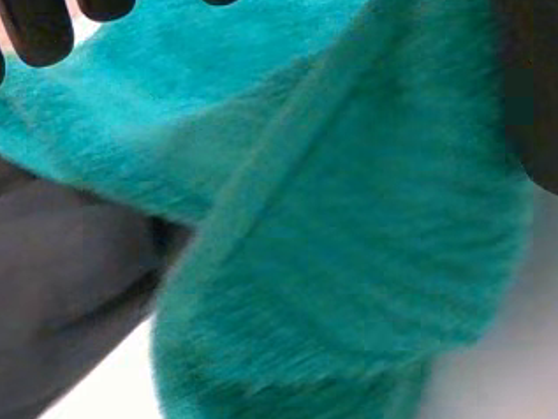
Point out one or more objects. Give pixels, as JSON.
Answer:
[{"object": "towel", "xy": [354, 208]}]

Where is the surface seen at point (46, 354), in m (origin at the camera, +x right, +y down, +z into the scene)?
(-0.071, 0.044, 0.208)

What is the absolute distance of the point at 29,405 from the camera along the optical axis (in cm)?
21.0

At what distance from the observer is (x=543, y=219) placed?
15.8 centimetres

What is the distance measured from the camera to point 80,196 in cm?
22.6

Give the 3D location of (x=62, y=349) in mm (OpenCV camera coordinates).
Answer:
(-66, 43, 208)

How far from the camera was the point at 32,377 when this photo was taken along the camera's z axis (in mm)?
209

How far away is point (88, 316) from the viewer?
20.7 centimetres

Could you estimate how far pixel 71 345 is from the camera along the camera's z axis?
0.208m

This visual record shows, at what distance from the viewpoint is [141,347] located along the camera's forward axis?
206 mm

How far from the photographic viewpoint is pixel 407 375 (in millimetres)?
145
